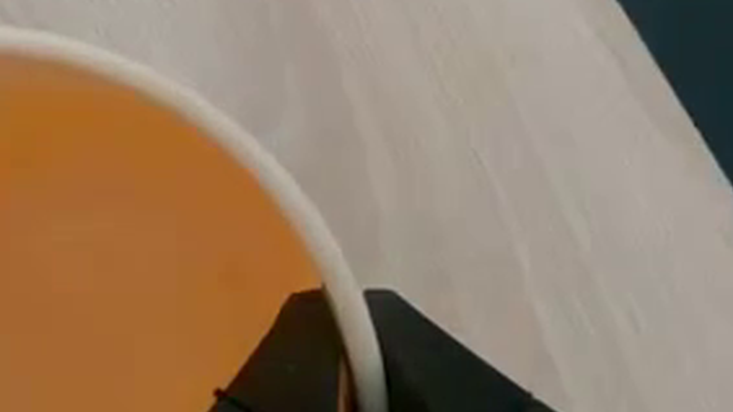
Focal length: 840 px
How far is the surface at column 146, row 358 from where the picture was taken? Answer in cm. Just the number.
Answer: 13.5
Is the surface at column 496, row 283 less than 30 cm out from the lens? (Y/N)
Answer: Y.
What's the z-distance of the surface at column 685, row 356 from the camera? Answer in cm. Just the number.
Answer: 22.0
